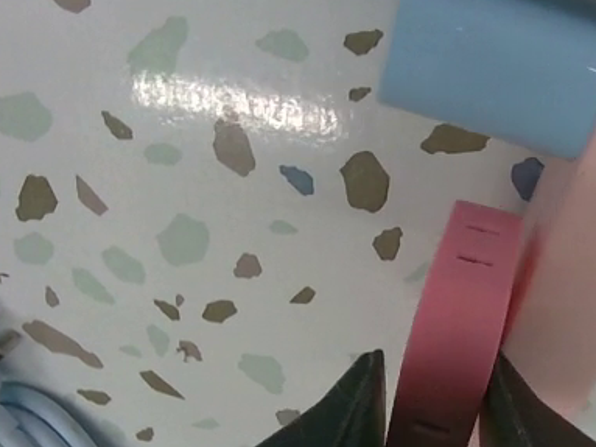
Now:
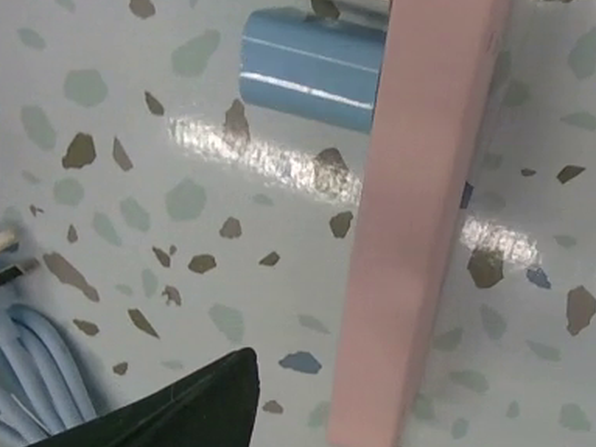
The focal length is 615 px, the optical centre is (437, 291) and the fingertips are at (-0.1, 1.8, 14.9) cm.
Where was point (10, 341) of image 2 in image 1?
[8, 434]
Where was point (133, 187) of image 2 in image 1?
[113, 233]
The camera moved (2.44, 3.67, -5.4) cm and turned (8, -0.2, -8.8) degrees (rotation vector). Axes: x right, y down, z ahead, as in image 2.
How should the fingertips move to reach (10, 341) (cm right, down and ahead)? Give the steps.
Match in image 1: (8, 434)
Lens distortion: small
With the camera's turn undone = (8, 434) rotated by (-8, 0.2, 8.8) degrees = (-28, 456)
Disparity in y = 456 − 341 = 115 px
Pixels from centre = 456 − 291 = 165 px
Depth = (focal length × move down − pixels from centre × move ahead) / disparity = (615 × 3.67 − 165 × (-5.4)) / 115 = (2257.05 − (-891)) / 115 = 3148.05 / 115 = 27.4 cm
Right of the camera ≈ -19.3 cm
Down from the camera ≈ 2.3 cm
Offset = (right, down, depth) − fingertips = (-19.3, 2.3, 27.4) − (-0.1, 1.8, 14.9) = (-19.2, 0.5, 12.5) cm
Between the fingers? no
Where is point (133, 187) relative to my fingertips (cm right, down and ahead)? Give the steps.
Match in image 1: (113, 233)
Lens distortion: small
With the camera's turn undone = (113, 233) rotated by (-8, 0.2, 8.8) degrees = (125, 271)
Disparity in y = 271 − 187 = 84 px
Pixels from centre = 271 − 291 = -20 px
Depth = (focal length × move down − pixels from centre × move ahead) / disparity = (615 × 3.67 − (-20) × (-5.4)) / 84 = (2257.05 − 108) / 84 = 2149.05 / 84 = 25.6 cm
Right of the camera ≈ -12.8 cm
Down from the camera ≈ -4.4 cm
Offset = (right, down, depth) − fingertips = (-12.8, -4.4, 25.6) − (-0.1, 1.8, 14.9) = (-12.7, -6.2, 10.7) cm
Between the fingers? no
